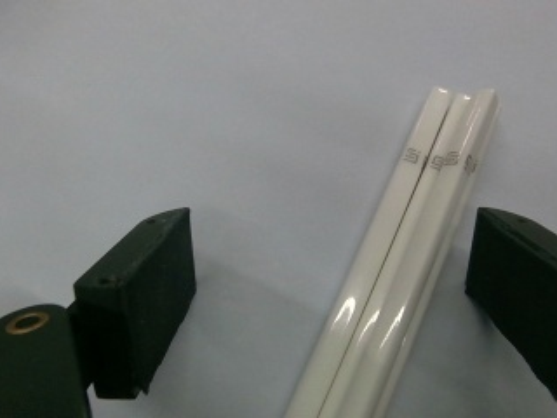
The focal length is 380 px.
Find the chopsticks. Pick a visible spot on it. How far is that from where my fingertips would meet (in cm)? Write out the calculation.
Where the fingertips would meet: pixel (329, 230), depth ≈ 11.2 cm
Chopsticks: pixel (402, 262), depth ≈ 9.8 cm
Ahead = object depth - fingertip depth = 9.8 - 11.2 = -1.4 cm
Right of the fingertips ≈ 1.8 cm
Down from the fingertips ≈ 0.7 cm
Straight-line distance = sqrt(ahead^2 + right^2 + down^2) = sqrt((-1.4)^2 + 1.8^2 + 0.7^2) = 2.4 cm
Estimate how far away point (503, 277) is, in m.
0.077
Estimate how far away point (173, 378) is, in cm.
9.3
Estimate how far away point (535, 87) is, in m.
0.138
